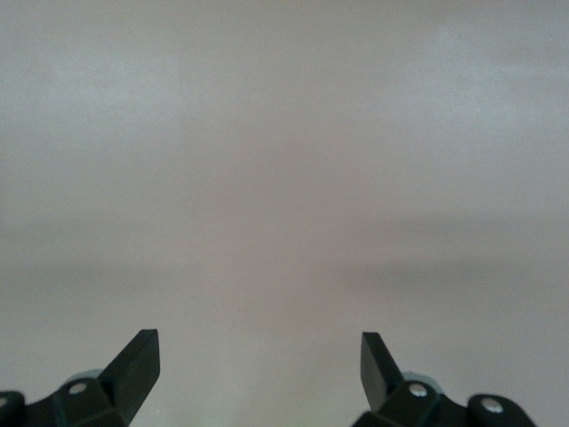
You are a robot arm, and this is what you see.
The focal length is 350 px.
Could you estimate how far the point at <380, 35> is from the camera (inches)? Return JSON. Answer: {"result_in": 18.4}
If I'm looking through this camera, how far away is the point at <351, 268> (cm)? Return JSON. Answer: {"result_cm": 52.9}
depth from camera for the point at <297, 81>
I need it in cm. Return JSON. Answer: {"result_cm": 47.8}
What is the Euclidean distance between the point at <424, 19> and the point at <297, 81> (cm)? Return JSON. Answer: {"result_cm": 19.1}
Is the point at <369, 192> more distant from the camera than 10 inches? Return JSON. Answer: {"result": true}
